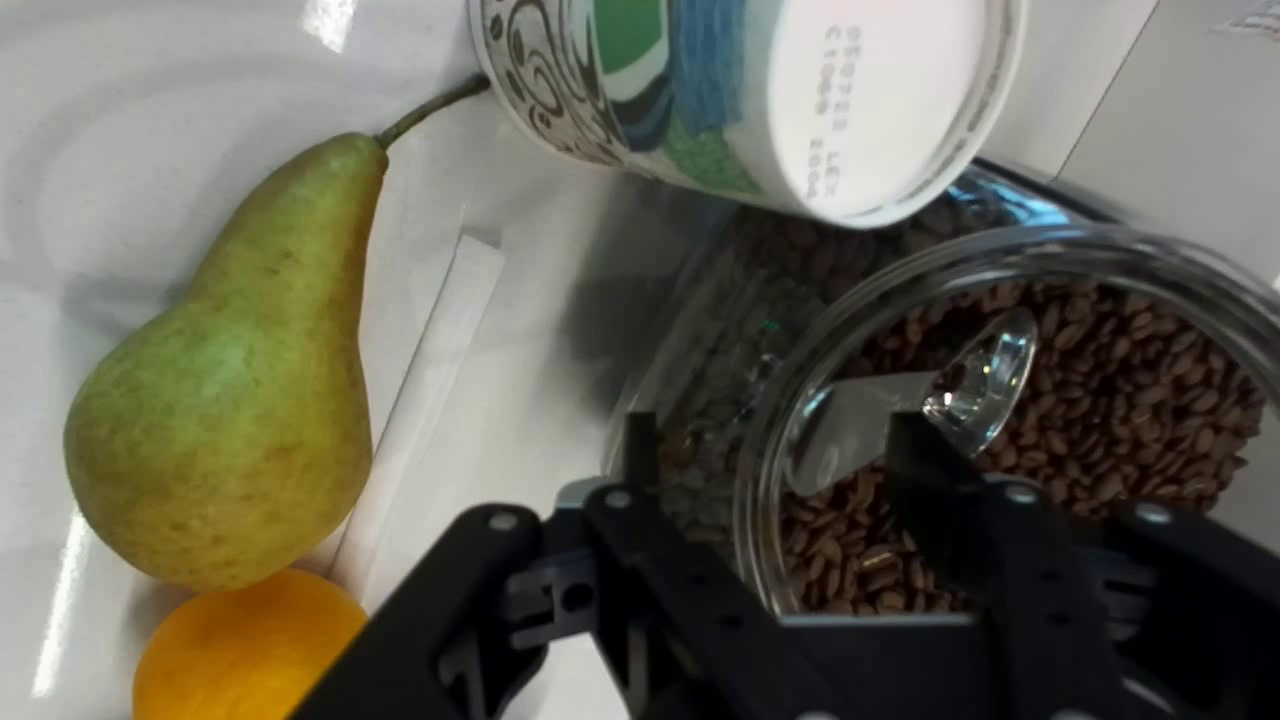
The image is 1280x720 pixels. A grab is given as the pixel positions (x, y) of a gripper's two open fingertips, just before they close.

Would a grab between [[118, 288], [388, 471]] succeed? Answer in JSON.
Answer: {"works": true}

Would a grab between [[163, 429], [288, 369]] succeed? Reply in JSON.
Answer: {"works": false, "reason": "too_narrow"}

